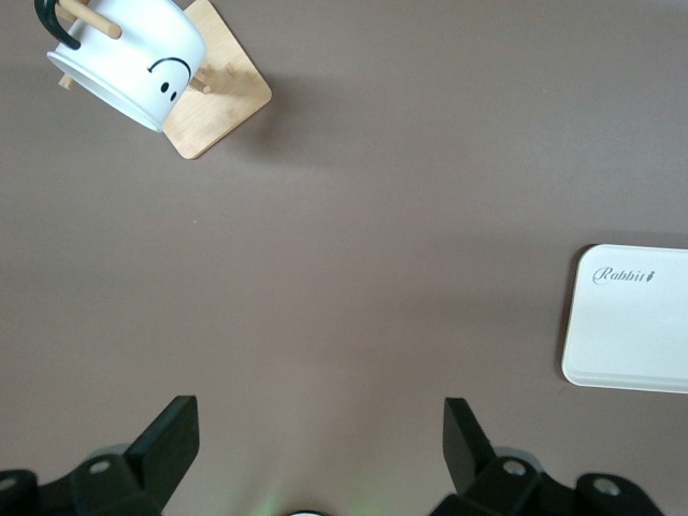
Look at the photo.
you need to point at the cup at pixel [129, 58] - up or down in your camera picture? Up.
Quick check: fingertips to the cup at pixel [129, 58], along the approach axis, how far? About 16.7 cm.
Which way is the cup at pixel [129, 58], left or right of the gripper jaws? Left.
